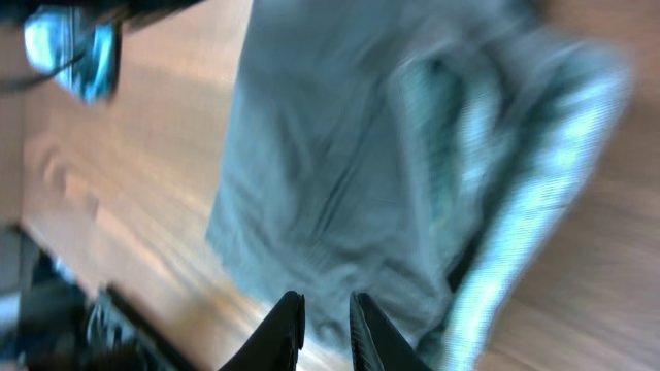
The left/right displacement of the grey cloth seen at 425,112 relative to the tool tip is 0.072 meters to the right.
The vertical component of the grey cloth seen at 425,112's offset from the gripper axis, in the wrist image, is 0.016 meters up.
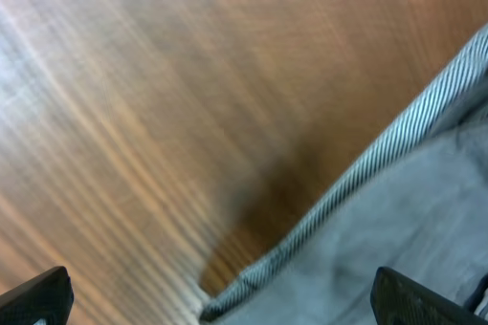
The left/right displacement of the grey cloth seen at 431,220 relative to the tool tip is 0.119 meters to the right.
